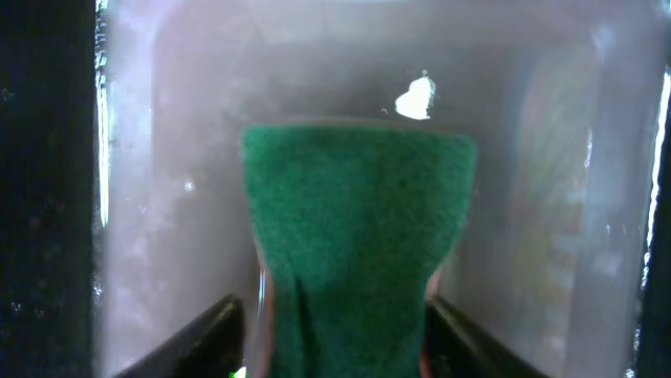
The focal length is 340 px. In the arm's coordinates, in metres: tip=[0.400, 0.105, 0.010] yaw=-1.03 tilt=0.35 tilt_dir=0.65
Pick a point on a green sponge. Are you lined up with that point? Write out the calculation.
Green sponge: pixel (358, 189)
Spot straight below the gripper: (331, 312)
Gap right in the image ≈ 0.006 m
Gap up in the image ≈ 0.036 m
Image right, in the arm's axes = (cos(yaw), sin(yaw)) = (cos(-1.03), sin(-1.03)) = (0.515, -0.857)
Image up, in the arm's axes = (-sin(yaw), cos(yaw)) = (0.857, 0.515)
Move = gap right × image right + gap up × image up = 0.006 × (0.515, -0.857) + 0.036 × (0.857, 0.515) = (0.034, 0.013) m
Goal = tip + move = (0.400, 0.105) + (0.034, 0.013) = (0.434, 0.118) m
Length of the move = √(0.034² + 0.013²) = 0.036 m
Lined up (within 0.02 m)? 0.036 ≥ 0.02, so no
